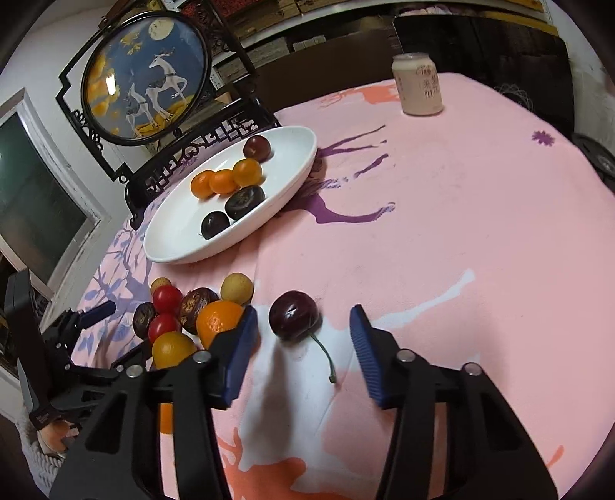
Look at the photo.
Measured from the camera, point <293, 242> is 19.7 cm away.
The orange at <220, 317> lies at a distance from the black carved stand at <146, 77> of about 49.8 cm.
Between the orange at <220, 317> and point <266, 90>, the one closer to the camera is the orange at <220, 317>.
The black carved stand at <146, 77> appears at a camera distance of 29.4 cm.
